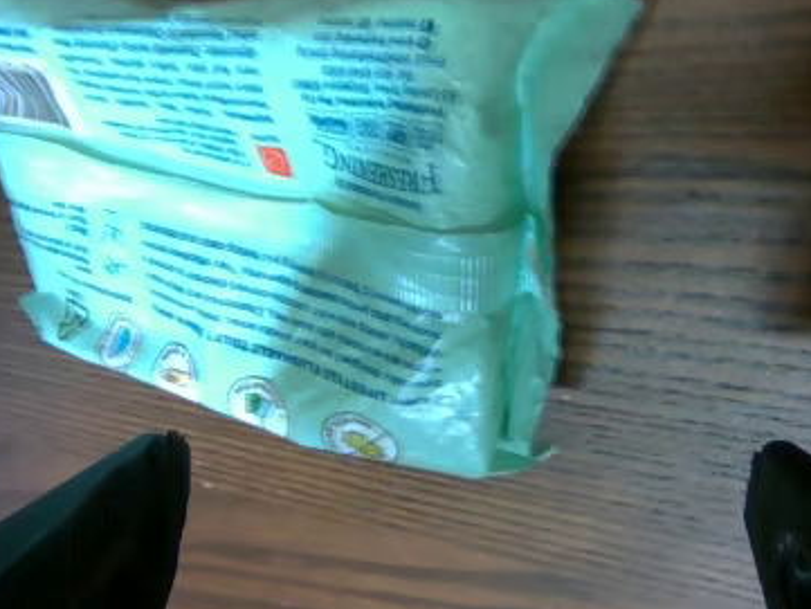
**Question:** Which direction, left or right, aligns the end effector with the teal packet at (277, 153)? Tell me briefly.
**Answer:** Going by the photo, left.

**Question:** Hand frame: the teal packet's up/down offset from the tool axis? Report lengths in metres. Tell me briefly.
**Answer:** Just 0.035m up.

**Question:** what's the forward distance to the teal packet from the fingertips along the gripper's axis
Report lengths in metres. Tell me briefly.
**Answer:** 0.027m in the pointing direction.

